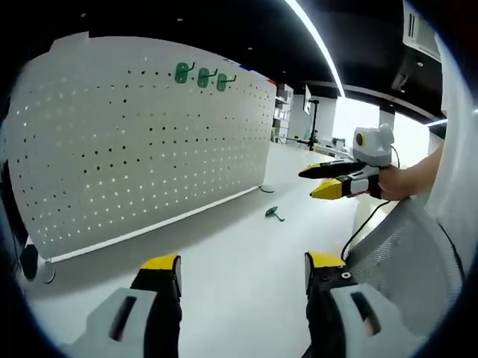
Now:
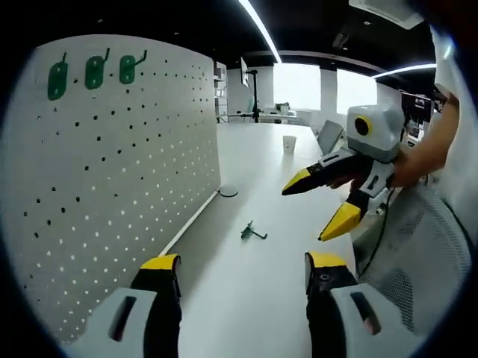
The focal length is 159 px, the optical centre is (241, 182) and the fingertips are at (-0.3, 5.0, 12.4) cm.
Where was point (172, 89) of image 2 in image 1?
[238, 101]
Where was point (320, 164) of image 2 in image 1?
[330, 163]
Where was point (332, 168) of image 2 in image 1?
[337, 166]
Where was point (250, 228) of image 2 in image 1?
[274, 211]
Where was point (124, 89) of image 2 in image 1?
[199, 90]
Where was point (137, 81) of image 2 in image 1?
[208, 87]
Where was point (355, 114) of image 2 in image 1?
[357, 131]
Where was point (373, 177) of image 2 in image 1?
[359, 172]
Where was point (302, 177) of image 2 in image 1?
[313, 166]
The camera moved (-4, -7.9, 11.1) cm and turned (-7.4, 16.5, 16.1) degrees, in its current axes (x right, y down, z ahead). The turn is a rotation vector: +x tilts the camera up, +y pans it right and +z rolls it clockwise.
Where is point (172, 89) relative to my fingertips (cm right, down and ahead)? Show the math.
Match in image 1: (238, 101)
Lens distortion: too large to triangulate
Depth by eye ≈ 21.8 cm
Right of the camera ≈ -11.8 cm
Down from the camera ≈ -15.8 cm
Offset = (right, down, depth) - fingertips = (-11.8, -15.8, 21.8) - (-0.3, 5.0, 12.4) = (-11.5, -20.8, 9.4) cm
Between the fingers? no
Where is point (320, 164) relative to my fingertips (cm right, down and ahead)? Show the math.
Match in image 1: (330, 163)
Lens distortion: too large to triangulate
Depth by eye ≈ 20.6 cm
Right of the camera ≈ 11.3 cm
Down from the camera ≈ -2.6 cm
Offset = (right, down, depth) - fingertips = (11.3, -2.6, 20.6) - (-0.3, 5.0, 12.4) = (11.6, -7.6, 8.2) cm
Between the fingers? no
